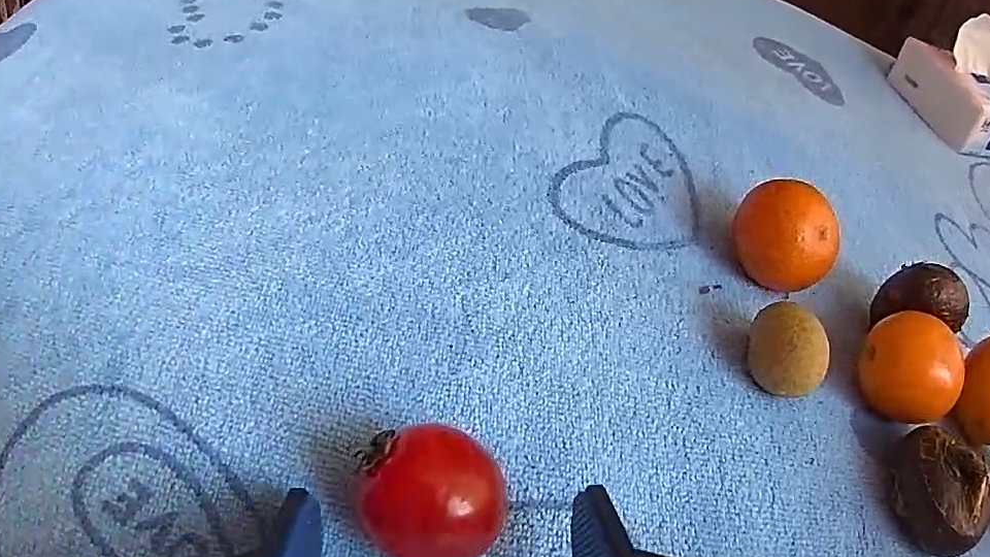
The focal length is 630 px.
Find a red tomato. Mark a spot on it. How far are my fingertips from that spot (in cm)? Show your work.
Where the fingertips would meet: at (443, 503), depth ≈ 13.1 cm
Red tomato: at (432, 503), depth ≈ 11.4 cm
Forward = object depth − fingertip depth = 11.4 − 13.1 = -1.7 cm
Right of the fingertips ≈ -0.2 cm
Down from the fingertips ≈ -0.4 cm
Total distance = √(forward² + right² + down²) = √((-1.7)² + (-0.2)² + (-0.4)²) = 1.8 cm
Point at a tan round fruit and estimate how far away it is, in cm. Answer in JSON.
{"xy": [788, 354], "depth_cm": 15.9}
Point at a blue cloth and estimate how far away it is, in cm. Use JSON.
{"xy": [237, 209], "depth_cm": 17.8}
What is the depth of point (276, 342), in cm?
15.4
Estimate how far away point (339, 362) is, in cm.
15.4
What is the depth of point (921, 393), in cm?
15.8
